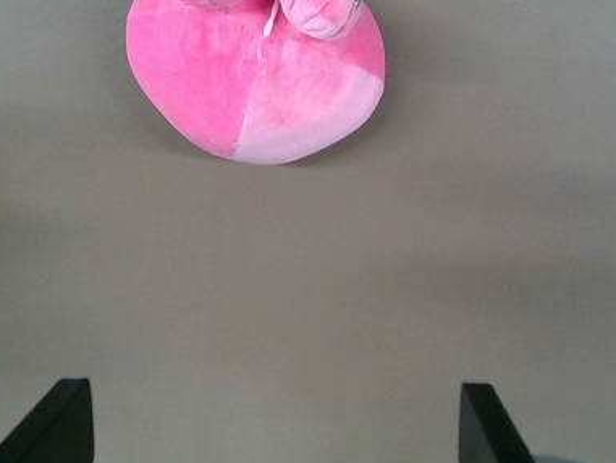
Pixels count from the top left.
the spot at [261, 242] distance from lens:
562 mm
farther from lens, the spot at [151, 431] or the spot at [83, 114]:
the spot at [151, 431]
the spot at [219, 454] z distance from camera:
634 mm
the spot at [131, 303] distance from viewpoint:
585 mm
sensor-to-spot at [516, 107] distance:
517 mm
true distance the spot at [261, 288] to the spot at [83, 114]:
217 mm
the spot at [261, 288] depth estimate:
576 mm
